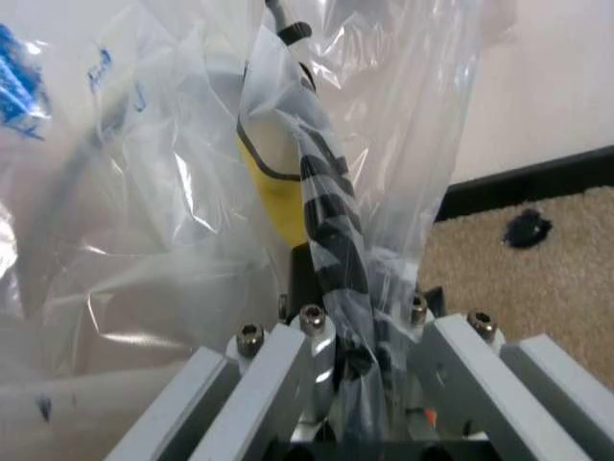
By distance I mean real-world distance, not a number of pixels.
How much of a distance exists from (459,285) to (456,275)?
0.57 inches

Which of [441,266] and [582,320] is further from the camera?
[441,266]

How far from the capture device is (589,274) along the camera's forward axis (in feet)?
1.225

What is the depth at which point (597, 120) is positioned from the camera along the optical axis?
1.230 feet

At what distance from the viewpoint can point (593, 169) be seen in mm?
404

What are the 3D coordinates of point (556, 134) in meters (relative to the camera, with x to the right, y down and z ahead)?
(0.326, -0.093, 0.396)

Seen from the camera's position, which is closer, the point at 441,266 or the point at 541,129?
the point at 541,129

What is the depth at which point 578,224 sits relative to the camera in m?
0.406

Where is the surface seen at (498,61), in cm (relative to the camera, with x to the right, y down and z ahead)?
(23.0, -15.0, 36.4)

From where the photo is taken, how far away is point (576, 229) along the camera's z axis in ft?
1.327

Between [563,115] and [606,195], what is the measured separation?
0.359 ft

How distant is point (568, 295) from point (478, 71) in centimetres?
23.2

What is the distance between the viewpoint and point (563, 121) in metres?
0.385

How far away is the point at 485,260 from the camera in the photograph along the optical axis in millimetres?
446

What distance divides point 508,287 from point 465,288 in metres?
0.052

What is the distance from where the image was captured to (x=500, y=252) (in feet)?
1.448

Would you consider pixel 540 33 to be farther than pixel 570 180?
No

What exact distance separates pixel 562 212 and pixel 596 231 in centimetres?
4.0

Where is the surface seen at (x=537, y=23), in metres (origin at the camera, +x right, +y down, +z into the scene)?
(0.254, -0.169, 0.334)

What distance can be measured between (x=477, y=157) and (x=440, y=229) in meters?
0.102

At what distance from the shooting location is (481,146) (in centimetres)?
42.9
